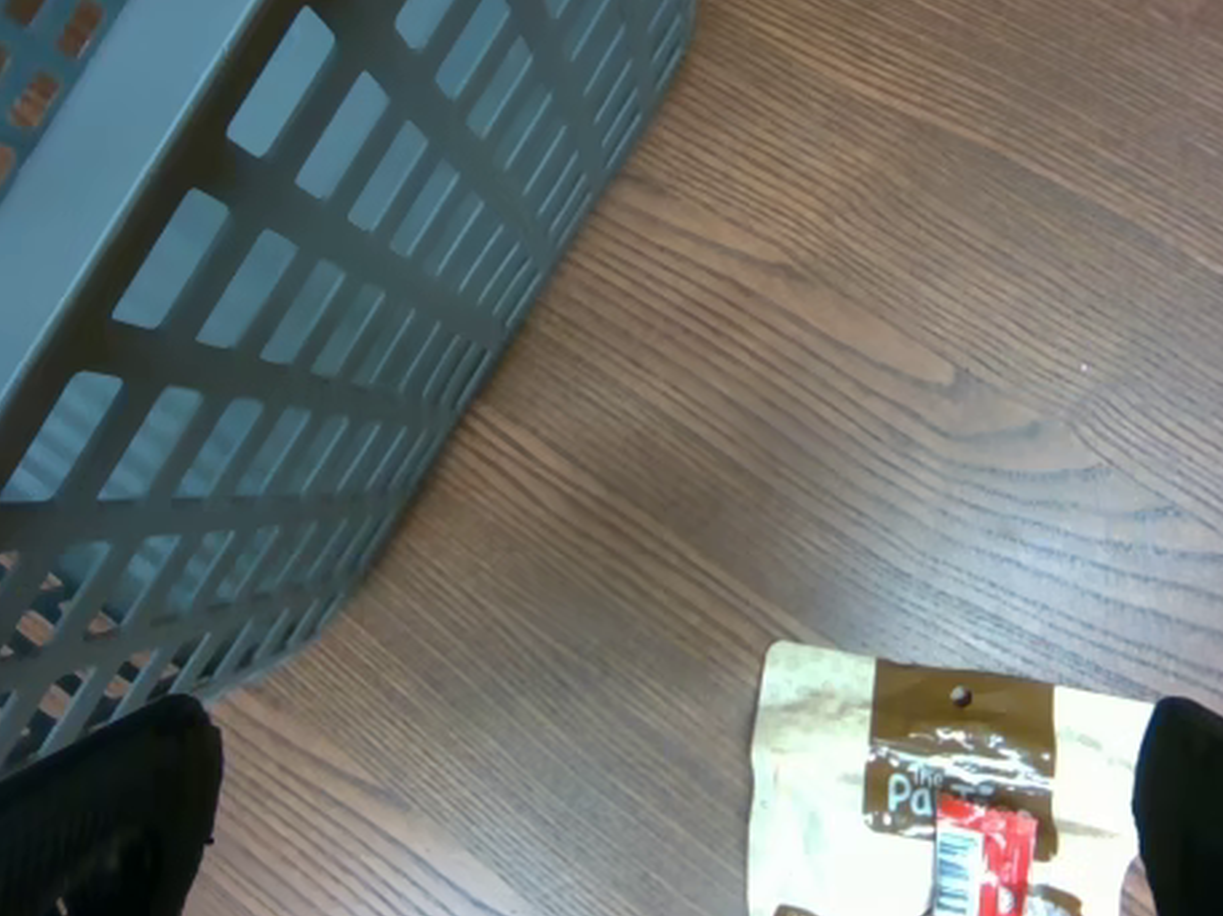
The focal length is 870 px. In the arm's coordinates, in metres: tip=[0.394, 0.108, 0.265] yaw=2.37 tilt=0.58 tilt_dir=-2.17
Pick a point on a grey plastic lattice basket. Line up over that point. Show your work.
Grey plastic lattice basket: pixel (255, 159)
Where the gripper would land: (736, 591)
Gap right in the picture ~ -0.077 m
Gap up in the picture ~ 0.087 m
Picture right, in the arm's axes = (cos(yaw), sin(yaw)) = (cos(2.37), sin(2.37)) = (-0.717, 0.697)
Picture up, in the arm's axes = (-sin(yaw), cos(yaw)) = (-0.697, -0.717)
Move = gap right * picture right + gap up * picture up = -0.077 * (-0.717, 0.697) + 0.087 * (-0.697, -0.717) = (-0.005, -0.116) m
New position = tip + move = (0.394, 0.108) + (-0.005, -0.116) = (0.389, -0.008) m
Length of the move = sqrt((-0.005)**2 + (-0.116)**2) = 0.116 m
Lined up before moving (within 0.02 m)? 0.116 >= 0.02, so no
